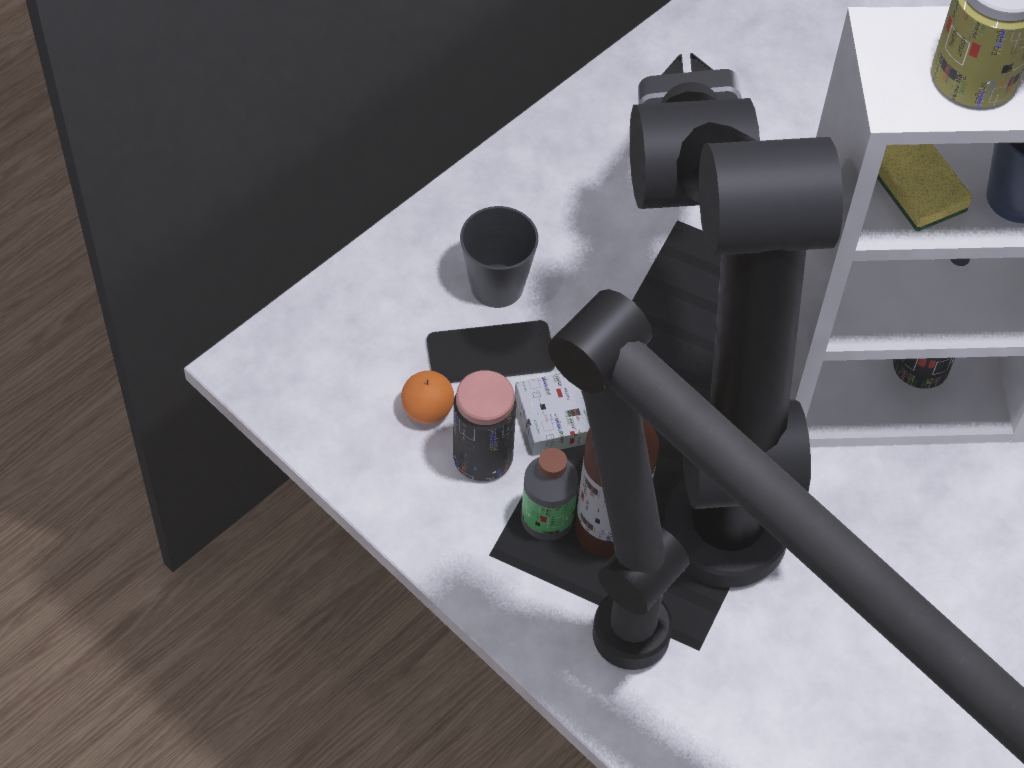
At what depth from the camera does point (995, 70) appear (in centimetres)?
183.3

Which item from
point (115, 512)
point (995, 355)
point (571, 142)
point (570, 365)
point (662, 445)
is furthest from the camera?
point (115, 512)

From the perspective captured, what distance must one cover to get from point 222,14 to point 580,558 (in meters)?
0.71

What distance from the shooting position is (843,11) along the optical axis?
270.3 centimetres

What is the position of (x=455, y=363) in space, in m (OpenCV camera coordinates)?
(-0.066, -0.024, 2.382)

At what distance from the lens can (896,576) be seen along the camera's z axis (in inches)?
69.98

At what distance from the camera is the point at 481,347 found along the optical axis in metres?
2.40

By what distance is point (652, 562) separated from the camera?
80.12 inches

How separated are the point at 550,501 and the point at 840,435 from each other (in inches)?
14.41

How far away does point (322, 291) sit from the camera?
8.004 feet

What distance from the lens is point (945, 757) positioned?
7.055 ft

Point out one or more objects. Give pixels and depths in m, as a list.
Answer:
- phone (491, 350): 2.393 m
- sponge (922, 184): 2.034 m

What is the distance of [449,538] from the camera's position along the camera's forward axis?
7.445 ft

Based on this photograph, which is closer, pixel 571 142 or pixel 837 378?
pixel 837 378

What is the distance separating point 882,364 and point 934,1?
23.61 inches

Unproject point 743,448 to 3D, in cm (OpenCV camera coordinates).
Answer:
(20.2, 5.6, 178.7)

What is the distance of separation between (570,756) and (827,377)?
0.78m

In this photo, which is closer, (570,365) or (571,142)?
(570,365)
